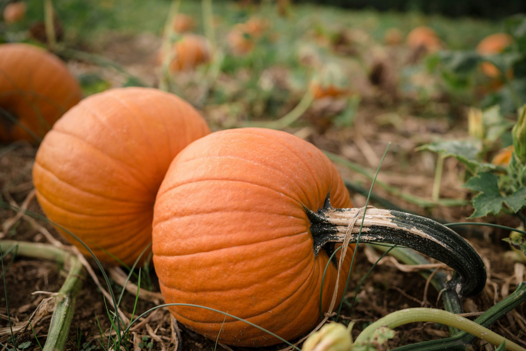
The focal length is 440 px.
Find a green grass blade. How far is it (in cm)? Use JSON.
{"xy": [360, 231], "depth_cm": 45.3}
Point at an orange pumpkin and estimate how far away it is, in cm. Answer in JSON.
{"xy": [273, 235], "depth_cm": 44.8}
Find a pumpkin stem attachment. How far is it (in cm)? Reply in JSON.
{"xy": [404, 236], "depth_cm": 45.4}
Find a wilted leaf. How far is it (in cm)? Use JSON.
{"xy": [459, 152], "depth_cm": 63.0}
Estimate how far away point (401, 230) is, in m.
0.452
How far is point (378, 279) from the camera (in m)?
0.618
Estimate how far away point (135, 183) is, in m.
0.557
